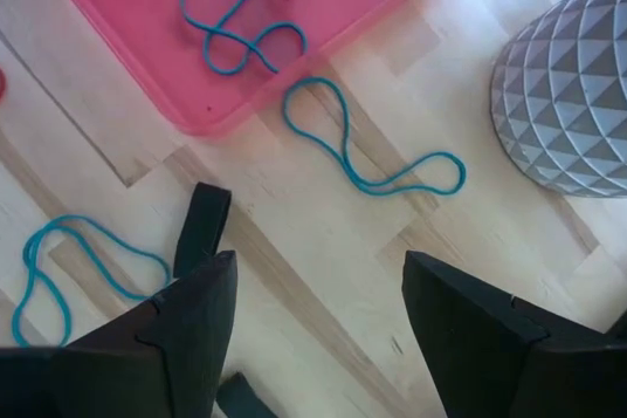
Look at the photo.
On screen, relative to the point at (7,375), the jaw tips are higher.
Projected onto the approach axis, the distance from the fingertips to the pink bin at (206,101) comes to 5.7 inches.
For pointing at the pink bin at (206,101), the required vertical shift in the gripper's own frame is up.
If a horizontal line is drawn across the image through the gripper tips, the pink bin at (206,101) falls above it.
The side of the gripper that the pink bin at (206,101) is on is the left.
